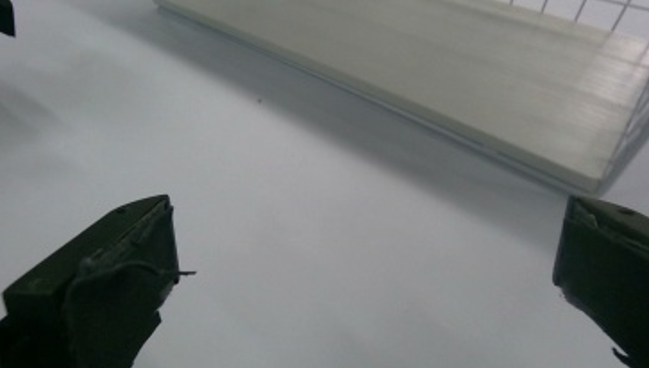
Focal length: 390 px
Measured from the camera, the closer of the spot at pixel (x=65, y=142) and the spot at pixel (x=320, y=16) is the spot at pixel (x=65, y=142).
Seen from the camera, of the spot at pixel (x=370, y=340) and the spot at pixel (x=288, y=106) the further one is the spot at pixel (x=288, y=106).
The spot at pixel (x=644, y=261) is at a depth of 6 centimetres.
The distance from the camera to the spot at pixel (x=201, y=331) is 17 centimetres.
The direct distance between the spot at pixel (x=201, y=331) and the spot at pixel (x=320, y=16) works out to 25 centimetres.
The spot at pixel (x=535, y=165) sits 21 centimetres from the camera.
